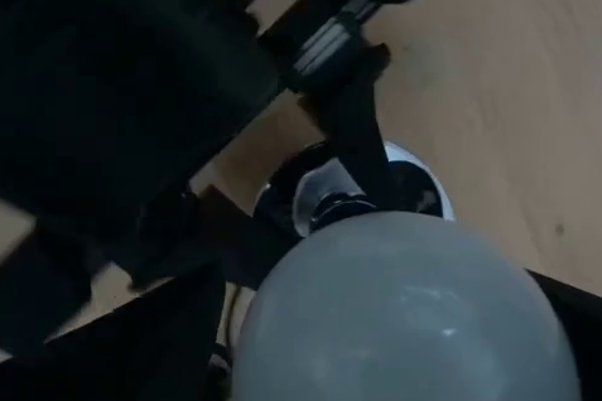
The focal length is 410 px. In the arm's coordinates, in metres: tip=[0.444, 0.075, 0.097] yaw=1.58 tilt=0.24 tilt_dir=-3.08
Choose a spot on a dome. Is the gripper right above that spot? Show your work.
Dome: pixel (400, 322)
Going straight down, the gripper lands at: (361, 274)
Error right in the picture: about 0.003 m
Error up in the picture: about 0.005 m, after correcting for the viewing angle (in raw pixels, the point is below the landing spot)
Picture right, in the arm's axes = (cos(yaw), sin(yaw)) = (cos(1.58), sin(1.58)) = (-0.009, 1.000)
Picture up, in the arm's axes = (-sin(yaw), cos(yaw)) = (-1.000, -0.009)
Move = error right * picture right + error up * picture up = 0.003 * (-0.009, 1.000) + 0.005 * (-1.000, -0.009) = (-0.005, 0.003) m
Goal = tip + move = (0.444, 0.075) + (-0.005, 0.003) = (0.439, 0.078) m
Length of the move = sqrt((-0.005)^2 + 0.003^2) = 0.006 m
Lined up (within 0.02 m)? 0.006 < 0.02, so yes
